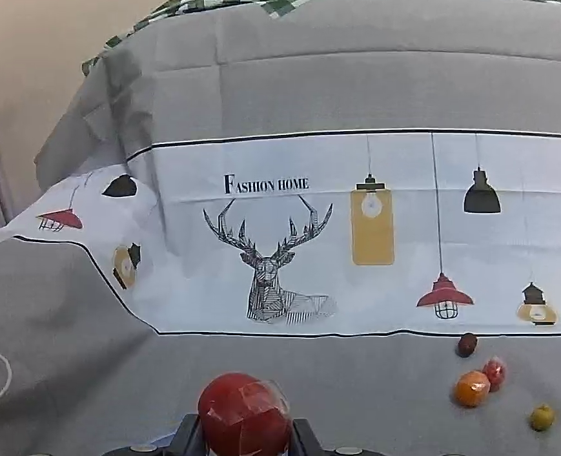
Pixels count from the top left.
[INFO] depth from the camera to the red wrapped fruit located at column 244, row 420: 12.6cm
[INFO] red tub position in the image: no red tub in view
